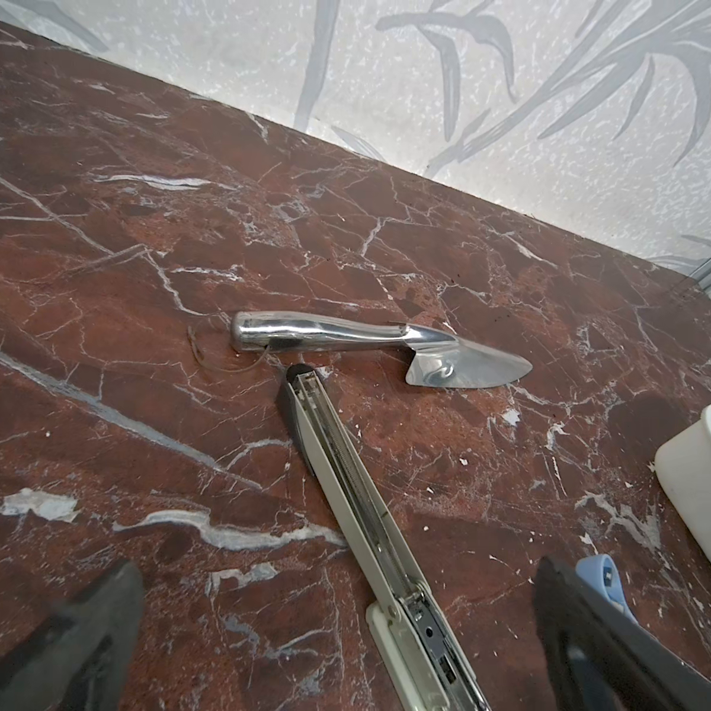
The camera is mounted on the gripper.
- How far should I advance the hand so its fingertips are level with the shiny metal trowel at pixel (x=453, y=361)? Round it.
- 9 in.
- Exercise: find the lateral displacement from the fingertips to the shiny metal trowel at pixel (x=453, y=361). Round it.
- 4 in to the right.
